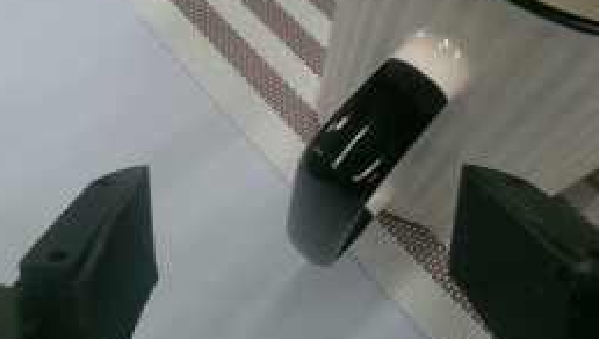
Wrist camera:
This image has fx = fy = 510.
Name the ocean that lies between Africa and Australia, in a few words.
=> The Indian Ocean
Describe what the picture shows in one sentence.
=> A pale, ribbed container with a glossy black handle sits on a striped woven mat on a light surface, between two dark gripper jaws.
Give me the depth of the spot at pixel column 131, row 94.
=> Close to 0.183 meters.
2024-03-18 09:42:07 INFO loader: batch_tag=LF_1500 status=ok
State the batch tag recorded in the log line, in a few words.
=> LF_1500
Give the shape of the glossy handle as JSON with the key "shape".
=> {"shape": "curved"}
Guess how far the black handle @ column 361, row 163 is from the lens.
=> Maybe 0.086 meters.
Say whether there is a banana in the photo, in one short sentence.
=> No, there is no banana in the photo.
